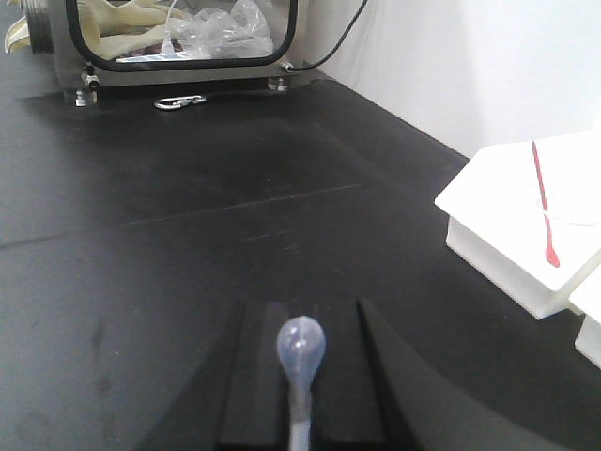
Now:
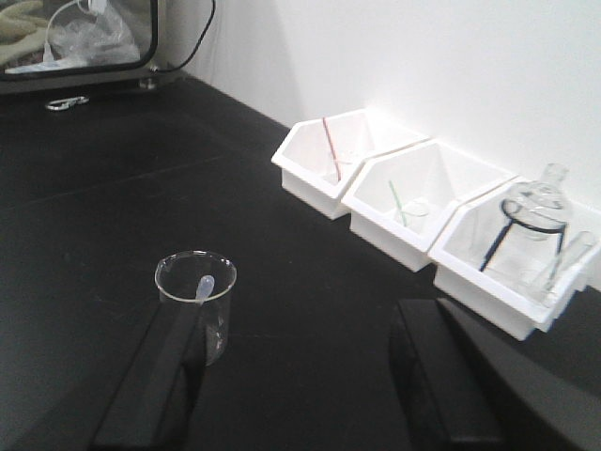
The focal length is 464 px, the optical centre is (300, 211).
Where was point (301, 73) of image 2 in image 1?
[488, 75]
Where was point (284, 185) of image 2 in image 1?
[451, 242]
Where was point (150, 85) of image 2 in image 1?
[281, 87]
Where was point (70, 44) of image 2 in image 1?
[194, 34]
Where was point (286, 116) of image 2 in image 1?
[457, 137]
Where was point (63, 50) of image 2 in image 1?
[185, 40]
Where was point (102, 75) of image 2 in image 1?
[226, 71]
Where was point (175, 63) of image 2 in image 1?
[311, 60]
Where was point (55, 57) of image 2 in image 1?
[176, 48]
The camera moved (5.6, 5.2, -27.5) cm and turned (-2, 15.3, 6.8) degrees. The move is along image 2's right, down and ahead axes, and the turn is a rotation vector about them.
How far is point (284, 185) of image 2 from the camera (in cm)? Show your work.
In image 1: (451, 242)
Lens distortion: small
Without the rotation = (451, 242) rotated by (2, -15.3, -6.8) degrees = (324, 215)
Parallax in x = 324 − 284 = 40 px
Pixels from centre = 324 − 300 = 24 px
Depth = (focal length × move right − pixels from centre × move ahead) / parallax = (464 × 5.6 − 24 × (-27.5)) / 40 = (2598.4 − (-660)) / 40 = 3258.4 / 40 = 81.5 cm
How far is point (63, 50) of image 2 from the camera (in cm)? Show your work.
In image 1: (185, 40)
Lens distortion: small
Without the rotation = (185, 40) rotated by (2, -15.3, -6.8) degrees = (13, 24)
Parallax in x = 13 − 63 = -50 px
Pixels from centre = 13 − 300 = -287 px
Depth = (focal length × move right − pixels from centre × move ahead) / parallax = (464 × 5.6 − (-287) × (-27.5)) / (-50) = (2598.4 − 7892.5) / (-50) = -5294.1 / (-50) = 105.9 cm
